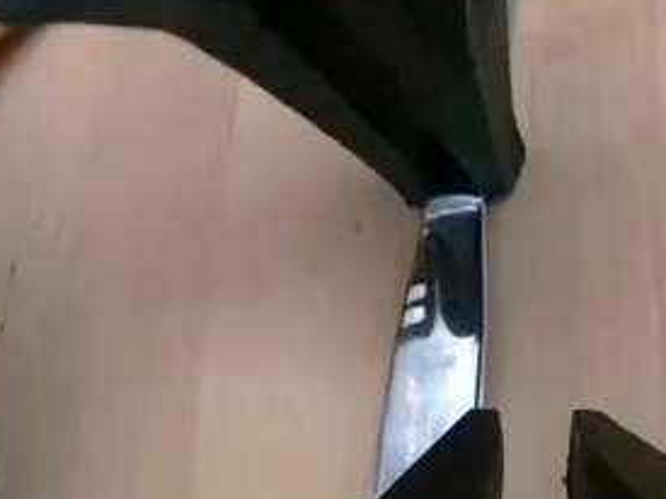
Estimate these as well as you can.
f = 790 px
is pixel <35, 304> further away than 100 mm from cam
(Y/N)
Y
is pixel <233, 468> further away than 300 mm from cam
(Y/N)
N
is pixel <374, 475> further away than 310 mm from cam
(Y/N)
N
is pixel <580, 194> further away than 290 mm from cam
(Y/N)
N
is pixel <105, 49> further away than 100 mm from cam
(Y/N)
Y
is pixel <582, 122> further away than 100 mm from cam
(Y/N)
Y
